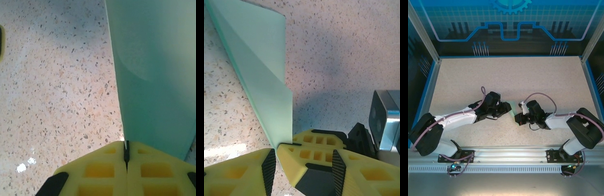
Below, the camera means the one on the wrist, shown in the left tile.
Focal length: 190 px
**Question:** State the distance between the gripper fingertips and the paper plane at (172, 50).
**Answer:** It measures 0.064m.

